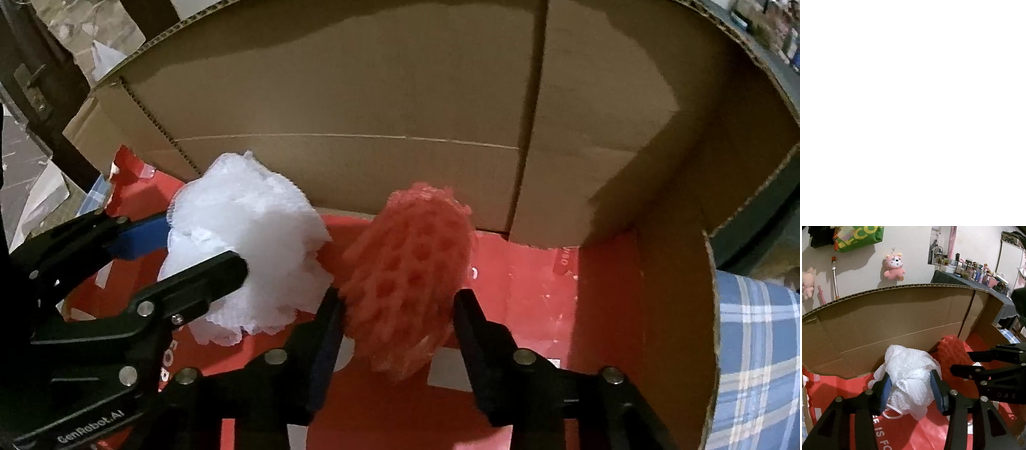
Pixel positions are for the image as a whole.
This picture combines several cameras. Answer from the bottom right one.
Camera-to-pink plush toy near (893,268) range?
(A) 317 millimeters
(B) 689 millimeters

(B)

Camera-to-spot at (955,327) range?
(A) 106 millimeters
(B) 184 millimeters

(B)

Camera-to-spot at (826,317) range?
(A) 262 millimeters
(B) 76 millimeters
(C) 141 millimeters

(B)

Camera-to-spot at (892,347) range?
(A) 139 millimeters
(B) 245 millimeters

(A)

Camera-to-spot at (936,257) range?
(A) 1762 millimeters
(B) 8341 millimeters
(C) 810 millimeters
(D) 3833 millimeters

(C)

